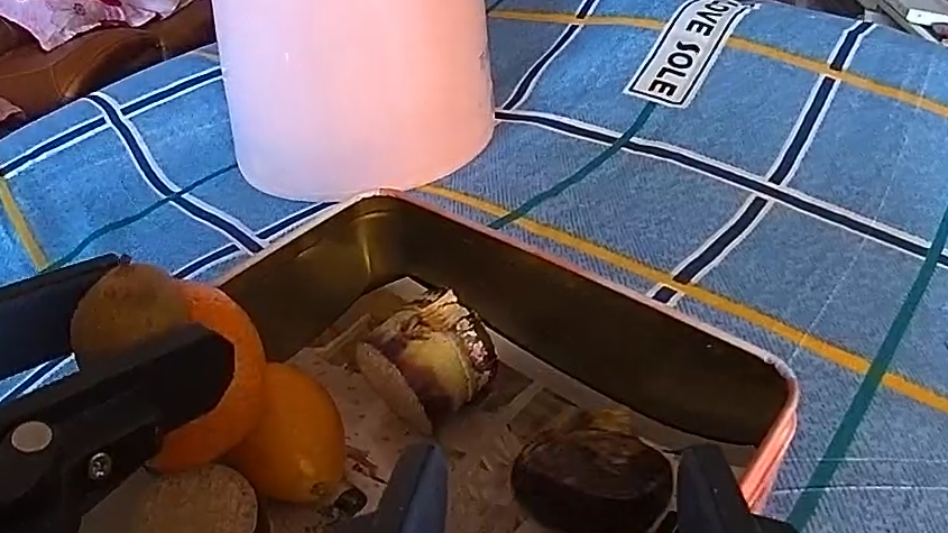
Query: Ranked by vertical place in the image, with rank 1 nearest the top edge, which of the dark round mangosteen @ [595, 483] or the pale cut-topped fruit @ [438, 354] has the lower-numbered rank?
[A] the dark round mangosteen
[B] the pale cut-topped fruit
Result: [B] the pale cut-topped fruit
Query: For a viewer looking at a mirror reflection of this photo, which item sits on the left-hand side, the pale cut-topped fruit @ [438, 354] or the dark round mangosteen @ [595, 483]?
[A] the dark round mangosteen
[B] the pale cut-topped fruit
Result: [A] the dark round mangosteen
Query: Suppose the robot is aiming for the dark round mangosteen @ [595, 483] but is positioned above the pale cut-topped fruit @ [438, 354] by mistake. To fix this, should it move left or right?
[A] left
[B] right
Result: [B] right
